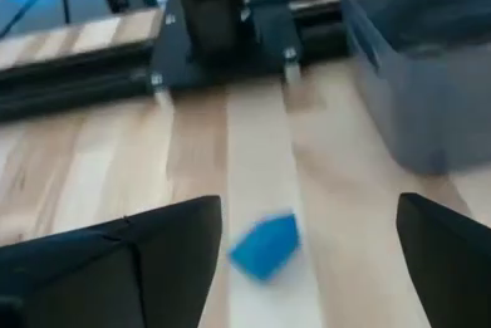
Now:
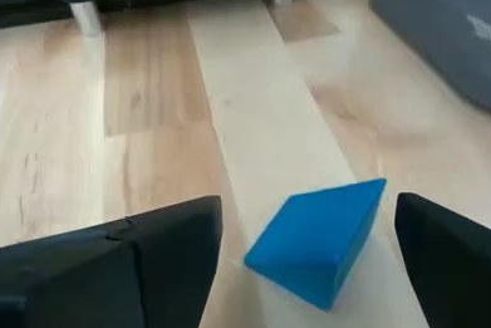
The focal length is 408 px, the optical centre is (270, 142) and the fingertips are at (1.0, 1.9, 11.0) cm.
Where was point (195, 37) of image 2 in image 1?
[229, 110]
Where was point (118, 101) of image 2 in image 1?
[176, 156]
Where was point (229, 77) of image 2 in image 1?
[244, 141]
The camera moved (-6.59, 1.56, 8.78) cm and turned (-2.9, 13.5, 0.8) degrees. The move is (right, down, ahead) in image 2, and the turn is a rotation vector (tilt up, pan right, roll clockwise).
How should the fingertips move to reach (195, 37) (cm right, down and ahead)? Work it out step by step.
Match in image 1: (229, 110)
Lens distortion: small
With the camera's turn undone = (229, 110) rotated by (2.9, -13.5, -0.8) degrees = (126, 88)
Disparity in x = 126 − 195 = -69 px
Pixels from centre = 126 − 270 = -144 px
Depth = (focal length × move right − pixels from centre × move ahead) ÷ disparity = (408 × (-6.59) − (-144) × 8.78) ÷ (-69) = (-2688.72 − (-1264.32)) ÷ (-69) = -1424.4 ÷ (-69) = 20.6 cm
Right of the camera = (x − centre x) × depth ÷ focal length = (195 − 270) × 20.6 ÷ 408 = -3.8 cm
Down from the camera = (y − centre y) × depth ÷ focal length = (37 − 142) × 20.6 ÷ 408 = -5.3 cm
From the fingertips = (right, down, depth) − fingertips = (-3.8, -5.3, 20.6) − (1.0, 1.9, 11.0) = (-4.8, -7.2, 9.6) cm
Is that point where the fingertips would close? no
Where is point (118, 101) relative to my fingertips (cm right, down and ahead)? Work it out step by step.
Match in image 1: (176, 156)
Lens distortion: small
With the camera's turn undone = (176, 156) rotated by (2.9, -13.5, -0.8) degrees = (67, 138)
Disparity in x = 67 − 118 = -51 px
Pixels from centre = 67 − 270 = -203 px
Depth = (focal length × move right − pixels from centre × move ahead) ÷ disparity = (408 × (-6.59) − (-203) × 8.78) ÷ (-51) = (-2688.72 − (-1782.34)) ÷ (-51) = -906.38 ÷ (-51) = 17.8 cm
Right of the camera = (x − centre x) × depth ÷ focal length = (118 − 270) × 17.8 ÷ 408 = -6.6 cm
Down from the camera = (y − centre y) × depth ÷ focal length = (101 − 142) × 17.8 ÷ 408 = -1.8 cm
From the fingertips = (right, down, depth) − fingertips = (-6.6, -1.8, 17.8) − (1.0, 1.9, 11.0) = (-7.6, -3.7, 6.8) cm
Is that point where the fingertips would close? no
